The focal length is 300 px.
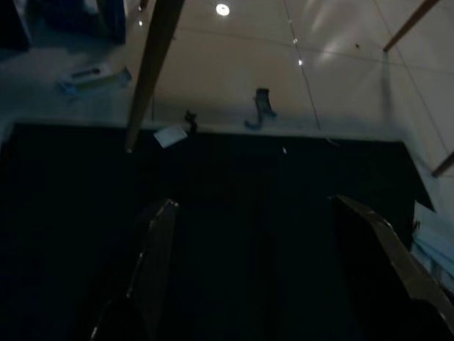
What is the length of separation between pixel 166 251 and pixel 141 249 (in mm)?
17

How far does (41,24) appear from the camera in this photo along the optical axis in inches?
35.08

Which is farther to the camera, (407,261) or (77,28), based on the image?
(77,28)

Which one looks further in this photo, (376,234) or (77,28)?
(77,28)

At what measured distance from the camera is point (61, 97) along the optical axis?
0.832 meters

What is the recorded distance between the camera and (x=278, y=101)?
1.047 meters

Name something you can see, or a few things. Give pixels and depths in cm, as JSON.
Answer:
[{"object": "scrap", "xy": [169, 135], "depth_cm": 83.8}]

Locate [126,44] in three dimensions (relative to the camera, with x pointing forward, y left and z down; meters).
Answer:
(0.955, 0.319, -0.404)

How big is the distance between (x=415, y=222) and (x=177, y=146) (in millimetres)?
759

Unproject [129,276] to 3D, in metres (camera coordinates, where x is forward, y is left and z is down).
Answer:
(0.068, 0.022, 0.024)

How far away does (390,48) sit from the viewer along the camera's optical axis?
54.72 inches

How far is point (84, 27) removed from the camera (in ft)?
2.985

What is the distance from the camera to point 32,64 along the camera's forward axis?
84.7 cm

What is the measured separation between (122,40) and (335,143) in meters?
0.767

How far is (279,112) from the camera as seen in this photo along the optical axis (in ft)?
3.362

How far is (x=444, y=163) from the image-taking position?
1.022m

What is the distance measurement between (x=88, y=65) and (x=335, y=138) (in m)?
0.810
